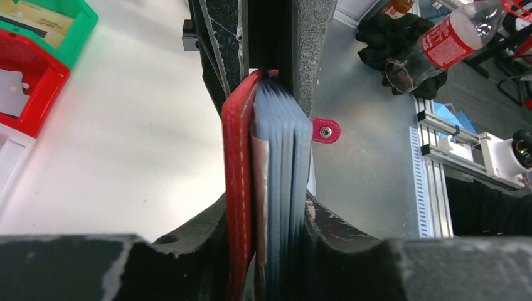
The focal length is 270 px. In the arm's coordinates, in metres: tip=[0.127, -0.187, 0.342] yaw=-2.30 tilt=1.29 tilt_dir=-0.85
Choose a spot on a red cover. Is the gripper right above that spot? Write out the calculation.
Red cover: at (237, 109)
Spot straight below the gripper: (186, 235)
Error right in the image ≈ -0.039 m (measured parallel to the ground, though from here the point appears right of the landing spot)
Error up in the image ≈ -0.001 m
Image right, in the arm's axes = (cos(yaw), sin(yaw)) = (cos(-2.30), sin(-2.30)) = (-0.666, -0.746)
Image up, in the arm's axes = (-sin(yaw), cos(yaw)) = (0.746, -0.666)
Move = error right · image right + error up · image up = -0.039 · (-0.666, -0.746) + (-0.001) · (0.746, -0.666) = (0.025, 0.030) m
New position = tip + move = (0.127, -0.187) + (0.025, 0.030) = (0.152, -0.157) m
Distance to move = √(0.025² + 0.030²) = 0.039 m
Lined up (within 0.02 m)? 0.039 ≥ 0.02, so no
